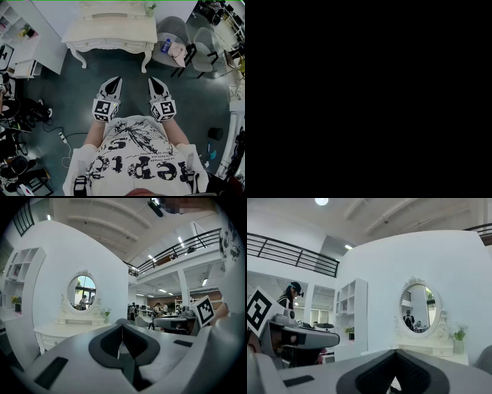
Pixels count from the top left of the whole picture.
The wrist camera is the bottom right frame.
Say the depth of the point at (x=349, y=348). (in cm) That's 133.6 centimetres.
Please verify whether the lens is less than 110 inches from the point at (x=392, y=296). Yep
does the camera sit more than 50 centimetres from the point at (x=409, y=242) Yep
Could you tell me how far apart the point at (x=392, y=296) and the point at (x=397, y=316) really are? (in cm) Somewhere around 28.5 centimetres.
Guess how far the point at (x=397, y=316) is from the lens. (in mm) I'd say 1080 millimetres.
